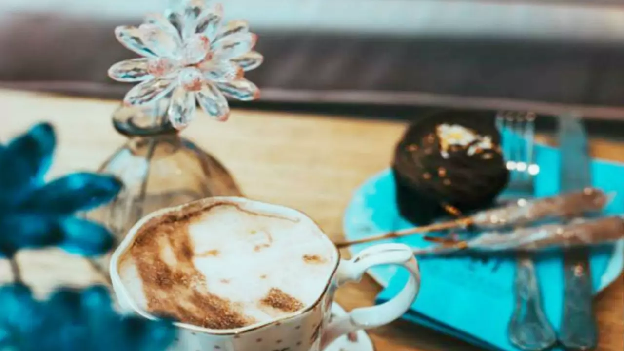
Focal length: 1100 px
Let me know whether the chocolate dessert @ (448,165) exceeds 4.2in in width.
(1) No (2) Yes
1
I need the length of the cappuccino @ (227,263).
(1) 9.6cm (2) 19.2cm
1
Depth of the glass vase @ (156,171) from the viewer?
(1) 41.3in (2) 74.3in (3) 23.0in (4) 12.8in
3
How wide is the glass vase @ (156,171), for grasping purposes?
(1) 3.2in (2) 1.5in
1
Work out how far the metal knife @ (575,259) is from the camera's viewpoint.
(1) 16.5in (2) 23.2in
2
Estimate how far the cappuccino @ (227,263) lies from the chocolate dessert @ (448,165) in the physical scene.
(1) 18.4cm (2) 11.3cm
1
